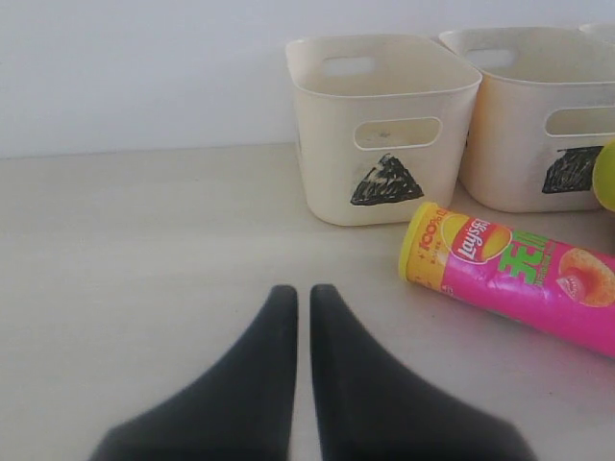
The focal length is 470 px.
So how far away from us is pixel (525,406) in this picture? Roughly 310 mm.
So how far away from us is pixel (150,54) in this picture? Roughly 613 mm.
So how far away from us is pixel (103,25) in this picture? Roughly 589 mm.
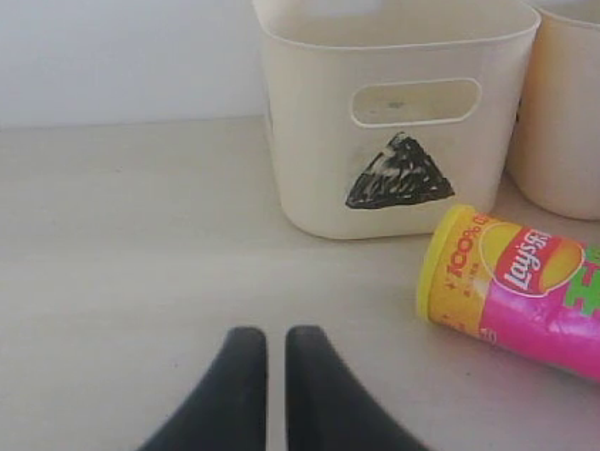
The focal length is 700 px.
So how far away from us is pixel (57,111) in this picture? Roughly 668 mm.
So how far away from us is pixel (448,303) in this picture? Roughly 359 mm.
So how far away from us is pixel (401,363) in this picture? Roughly 390 mm.
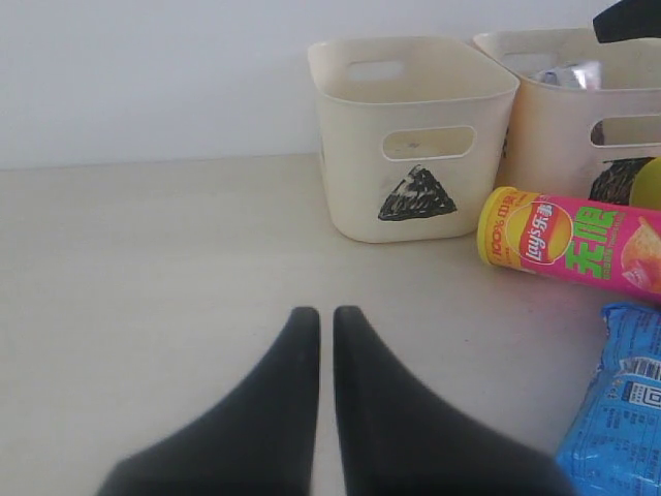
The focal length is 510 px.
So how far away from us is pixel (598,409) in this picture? Roughly 261 mm.
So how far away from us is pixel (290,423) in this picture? Roughly 68 mm.
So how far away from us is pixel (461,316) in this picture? Roughly 401 mm.
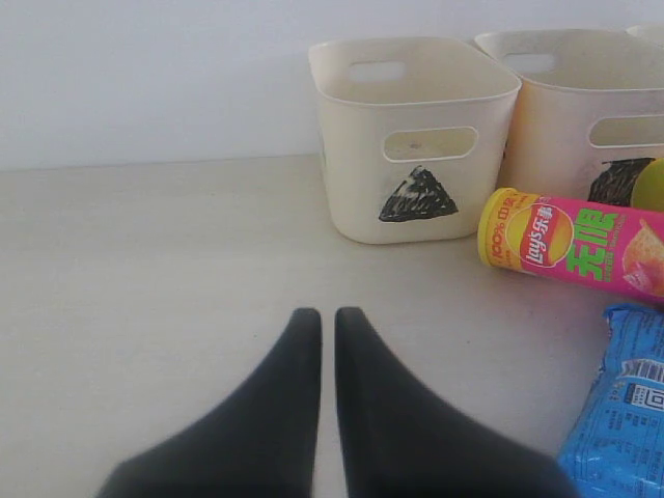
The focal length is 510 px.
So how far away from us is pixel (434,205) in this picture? Roughly 466 mm.
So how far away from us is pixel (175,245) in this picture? Roughly 505 mm.
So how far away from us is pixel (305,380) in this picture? Roughly 83 mm.
